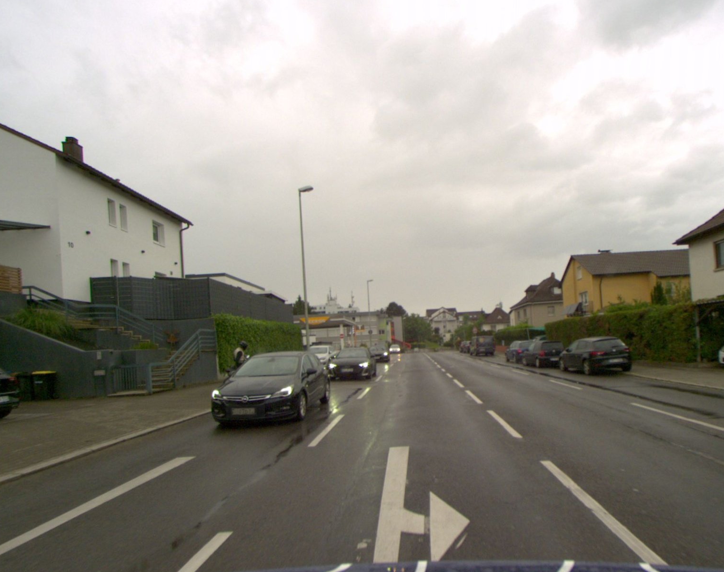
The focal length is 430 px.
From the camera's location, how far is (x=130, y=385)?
16815 mm

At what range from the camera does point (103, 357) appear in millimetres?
15454

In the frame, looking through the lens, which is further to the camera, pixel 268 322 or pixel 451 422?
pixel 268 322

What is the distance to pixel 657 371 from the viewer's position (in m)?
14.9

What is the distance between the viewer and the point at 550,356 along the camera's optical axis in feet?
68.6

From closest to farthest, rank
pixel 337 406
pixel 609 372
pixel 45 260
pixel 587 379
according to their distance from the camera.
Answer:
pixel 337 406, pixel 587 379, pixel 609 372, pixel 45 260

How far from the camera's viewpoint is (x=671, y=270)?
3596 centimetres

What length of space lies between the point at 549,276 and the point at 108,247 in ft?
180

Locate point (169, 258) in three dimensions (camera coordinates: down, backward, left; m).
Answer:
(-1.29, -27.02, 10.59)

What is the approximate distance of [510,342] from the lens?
146 ft

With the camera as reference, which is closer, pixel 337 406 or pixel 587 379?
pixel 337 406

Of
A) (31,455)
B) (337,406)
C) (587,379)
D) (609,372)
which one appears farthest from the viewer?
(609,372)

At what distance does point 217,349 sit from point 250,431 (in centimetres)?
1292

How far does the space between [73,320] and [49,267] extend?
99.7 inches

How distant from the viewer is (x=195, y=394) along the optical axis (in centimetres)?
1564

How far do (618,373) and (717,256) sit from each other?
1117 cm

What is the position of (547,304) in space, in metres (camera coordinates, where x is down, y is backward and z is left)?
(2.56, -56.00, -25.51)

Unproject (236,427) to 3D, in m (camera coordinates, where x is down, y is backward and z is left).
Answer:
(2.70, -8.26, 2.27)

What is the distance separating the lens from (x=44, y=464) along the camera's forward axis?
6.95 meters

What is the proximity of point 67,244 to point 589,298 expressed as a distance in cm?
3940

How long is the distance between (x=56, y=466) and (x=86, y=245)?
16.1m

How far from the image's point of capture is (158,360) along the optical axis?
1822 centimetres

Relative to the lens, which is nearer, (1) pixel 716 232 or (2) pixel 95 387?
(2) pixel 95 387
